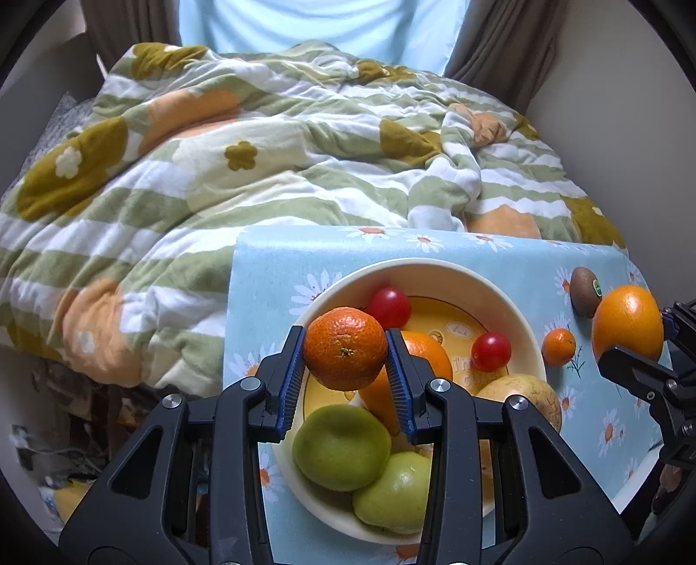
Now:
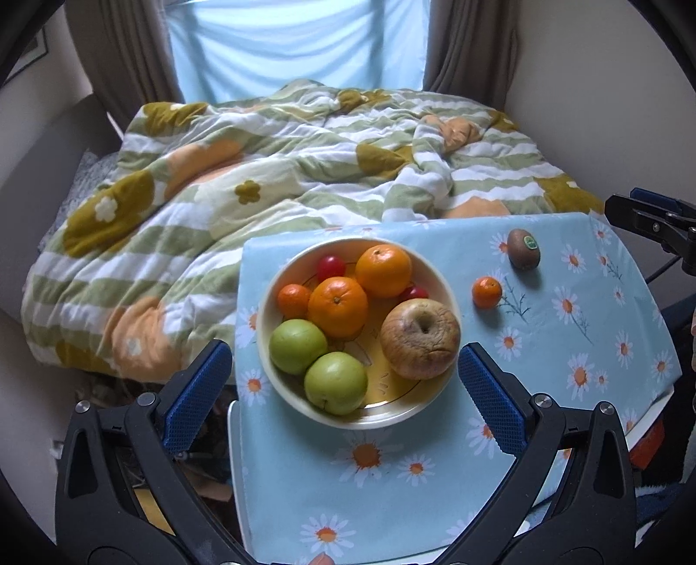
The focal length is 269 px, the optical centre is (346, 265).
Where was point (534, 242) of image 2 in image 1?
[599, 288]
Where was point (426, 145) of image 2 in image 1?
[457, 135]
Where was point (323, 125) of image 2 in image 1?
[338, 91]
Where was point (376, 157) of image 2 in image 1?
[402, 139]
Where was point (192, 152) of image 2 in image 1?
[179, 100]
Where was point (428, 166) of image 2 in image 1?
[463, 161]
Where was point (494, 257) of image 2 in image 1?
[558, 297]
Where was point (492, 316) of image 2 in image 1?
[556, 374]
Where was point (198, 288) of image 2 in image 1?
[165, 278]
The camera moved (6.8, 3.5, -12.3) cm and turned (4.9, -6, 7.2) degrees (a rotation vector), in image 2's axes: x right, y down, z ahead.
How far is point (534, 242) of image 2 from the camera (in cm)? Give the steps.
In image 1: (599, 288)
Lens distortion: too large to triangulate
Depth ≈ 29.9 cm
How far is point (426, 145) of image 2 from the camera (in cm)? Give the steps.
In image 1: (457, 135)
Lens distortion: too large to triangulate
Depth ≈ 69.6 cm
